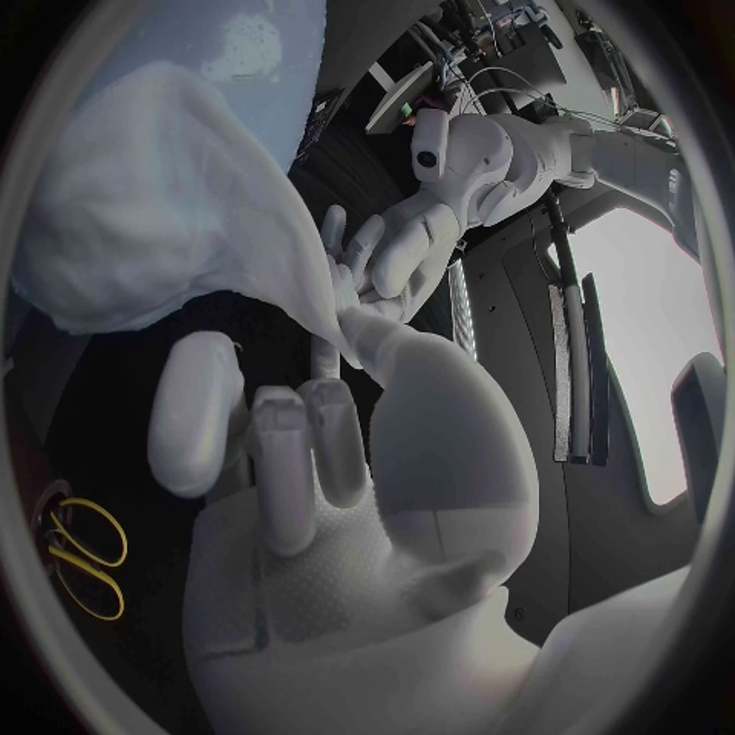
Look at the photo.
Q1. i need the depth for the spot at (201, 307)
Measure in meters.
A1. It's roughly 0.465 meters from the lens.

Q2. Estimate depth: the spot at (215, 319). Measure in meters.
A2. It's roughly 0.495 meters from the lens.

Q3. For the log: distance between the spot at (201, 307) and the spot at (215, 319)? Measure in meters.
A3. 0.050 meters

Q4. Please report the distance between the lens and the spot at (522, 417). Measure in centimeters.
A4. Roughly 128.0 centimeters.

